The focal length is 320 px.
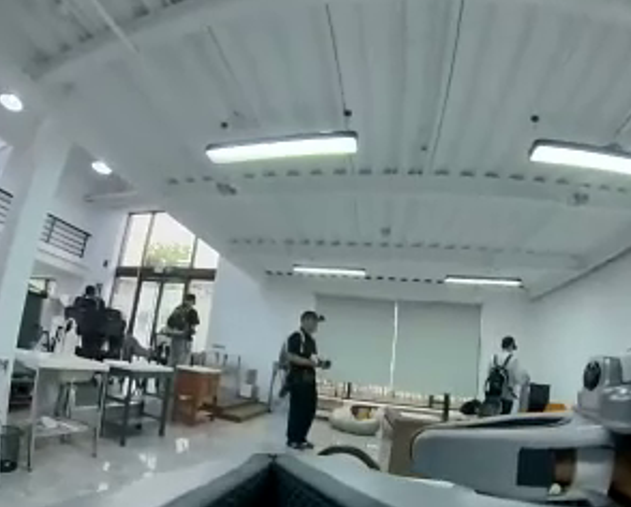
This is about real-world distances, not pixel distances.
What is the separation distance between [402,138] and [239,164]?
5.098 ft

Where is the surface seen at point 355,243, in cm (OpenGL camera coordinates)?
(59.1, 14.8, -485.3)

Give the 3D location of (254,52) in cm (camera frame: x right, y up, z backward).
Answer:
(-35.7, 130.3, -192.6)

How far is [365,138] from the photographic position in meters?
2.680

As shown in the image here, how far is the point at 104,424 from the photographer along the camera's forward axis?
243.3 cm

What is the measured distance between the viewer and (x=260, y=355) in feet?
16.190

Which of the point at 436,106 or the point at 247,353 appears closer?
the point at 436,106

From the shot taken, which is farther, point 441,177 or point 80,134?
point 441,177

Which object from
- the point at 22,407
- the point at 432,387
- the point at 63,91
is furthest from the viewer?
the point at 432,387

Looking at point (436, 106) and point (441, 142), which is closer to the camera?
point (436, 106)

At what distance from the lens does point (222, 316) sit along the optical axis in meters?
5.223

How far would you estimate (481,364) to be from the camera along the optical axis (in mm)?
4757

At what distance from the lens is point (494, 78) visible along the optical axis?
1916 mm

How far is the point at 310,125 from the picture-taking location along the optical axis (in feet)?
8.488

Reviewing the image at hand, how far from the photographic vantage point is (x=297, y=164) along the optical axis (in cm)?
310.3

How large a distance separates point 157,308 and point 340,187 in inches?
140.16

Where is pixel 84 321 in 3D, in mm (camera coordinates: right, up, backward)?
(-2994, -822, -3497)

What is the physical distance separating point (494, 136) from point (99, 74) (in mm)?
3040

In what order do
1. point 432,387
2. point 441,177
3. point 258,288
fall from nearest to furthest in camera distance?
point 441,177
point 432,387
point 258,288

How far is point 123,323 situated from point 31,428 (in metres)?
3.037

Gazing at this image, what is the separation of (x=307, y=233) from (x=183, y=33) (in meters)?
3.257

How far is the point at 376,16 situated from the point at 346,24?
17.5 cm

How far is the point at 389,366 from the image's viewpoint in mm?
4798
